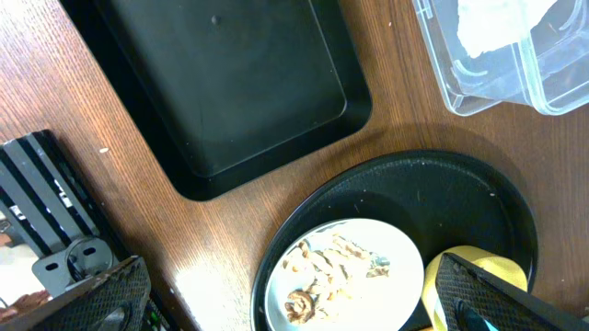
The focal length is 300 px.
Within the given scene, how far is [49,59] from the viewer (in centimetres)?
24.8

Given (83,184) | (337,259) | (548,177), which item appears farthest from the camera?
(548,177)

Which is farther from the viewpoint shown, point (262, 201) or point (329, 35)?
point (262, 201)

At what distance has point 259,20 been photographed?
267 millimetres

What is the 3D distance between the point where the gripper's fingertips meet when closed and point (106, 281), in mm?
51

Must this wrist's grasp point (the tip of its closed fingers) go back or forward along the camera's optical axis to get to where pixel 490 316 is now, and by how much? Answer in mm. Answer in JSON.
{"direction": "back", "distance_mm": 24}

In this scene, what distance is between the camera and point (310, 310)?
34.3 centimetres

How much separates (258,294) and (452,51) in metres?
0.322

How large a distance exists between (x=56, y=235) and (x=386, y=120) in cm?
33.2

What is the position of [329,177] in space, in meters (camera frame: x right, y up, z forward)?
(0.037, -0.012, 0.319)

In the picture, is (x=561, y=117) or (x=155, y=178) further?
(x=561, y=117)

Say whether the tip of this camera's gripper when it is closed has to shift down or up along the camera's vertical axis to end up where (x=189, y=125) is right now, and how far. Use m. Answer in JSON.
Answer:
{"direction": "up", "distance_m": 0.072}

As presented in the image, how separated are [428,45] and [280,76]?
0.152 meters

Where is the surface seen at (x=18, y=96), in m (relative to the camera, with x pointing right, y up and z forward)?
(-0.235, 0.060, 0.251)

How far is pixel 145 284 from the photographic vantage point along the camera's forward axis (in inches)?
3.72

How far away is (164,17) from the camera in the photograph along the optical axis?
0.834 ft

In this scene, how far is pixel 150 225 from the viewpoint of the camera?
300 millimetres

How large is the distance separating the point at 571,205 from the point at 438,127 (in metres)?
0.235

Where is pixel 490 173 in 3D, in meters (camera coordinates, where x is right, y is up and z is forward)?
(0.223, -0.008, 0.338)

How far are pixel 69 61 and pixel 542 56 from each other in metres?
0.455

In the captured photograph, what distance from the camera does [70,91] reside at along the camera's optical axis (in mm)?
257

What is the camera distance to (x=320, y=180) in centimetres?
31.8

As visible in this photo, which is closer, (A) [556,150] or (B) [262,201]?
(B) [262,201]

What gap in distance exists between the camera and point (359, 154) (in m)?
0.318

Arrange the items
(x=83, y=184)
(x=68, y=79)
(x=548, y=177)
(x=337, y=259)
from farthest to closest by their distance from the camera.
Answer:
1. (x=548, y=177)
2. (x=337, y=259)
3. (x=83, y=184)
4. (x=68, y=79)

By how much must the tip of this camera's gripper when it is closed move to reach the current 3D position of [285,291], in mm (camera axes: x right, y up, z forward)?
(-10, -107, 239)

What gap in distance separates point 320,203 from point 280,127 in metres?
0.093
